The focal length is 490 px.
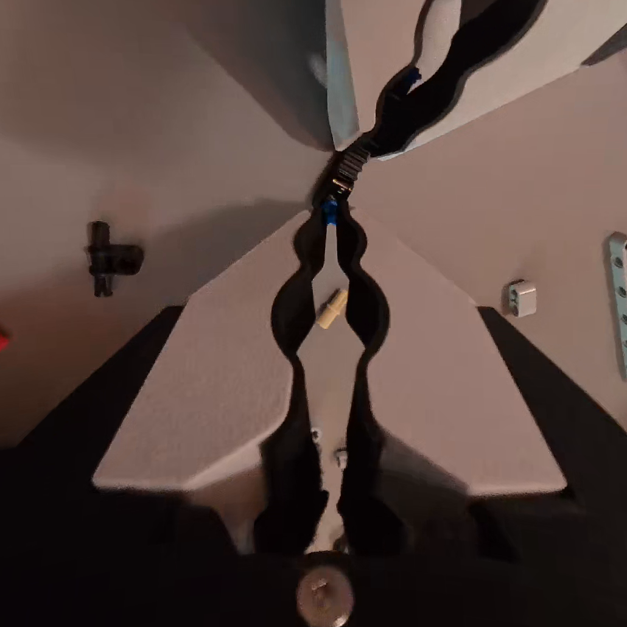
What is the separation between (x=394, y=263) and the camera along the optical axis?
0.10 meters

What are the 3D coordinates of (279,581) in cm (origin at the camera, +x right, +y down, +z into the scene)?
(-0.3, 2.7, 5.4)

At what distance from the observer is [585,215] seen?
0.20m

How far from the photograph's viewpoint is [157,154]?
146 mm

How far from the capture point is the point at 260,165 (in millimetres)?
155

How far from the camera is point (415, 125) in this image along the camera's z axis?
0.13 meters

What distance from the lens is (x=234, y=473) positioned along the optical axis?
6.9 centimetres

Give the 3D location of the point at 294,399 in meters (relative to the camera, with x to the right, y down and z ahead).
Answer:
(-0.003, 0.012, 0.078)

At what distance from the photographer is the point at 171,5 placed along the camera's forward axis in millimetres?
128

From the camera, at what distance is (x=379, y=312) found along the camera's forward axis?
0.312 ft

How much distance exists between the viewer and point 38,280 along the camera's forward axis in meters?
0.16
